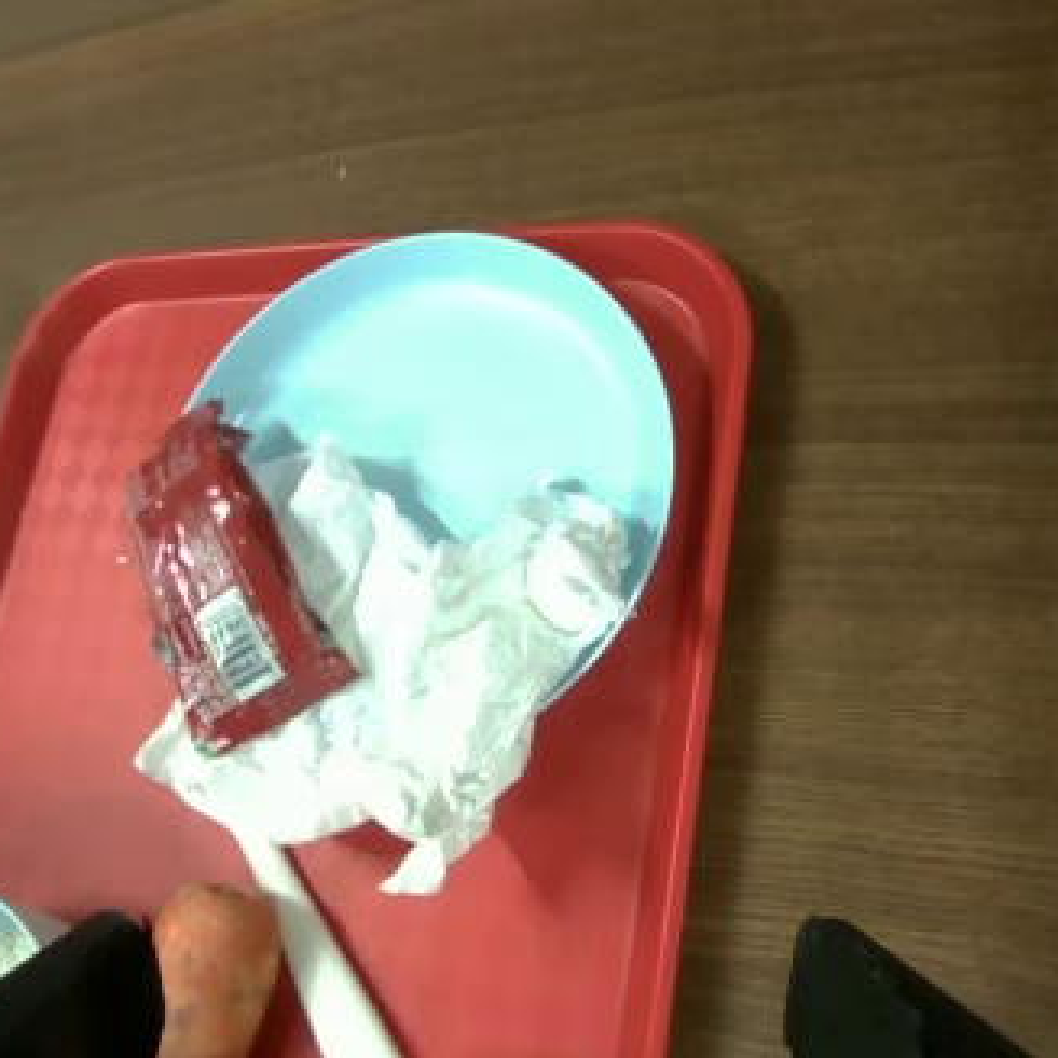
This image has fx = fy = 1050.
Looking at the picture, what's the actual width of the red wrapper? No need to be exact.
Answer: 5 centimetres
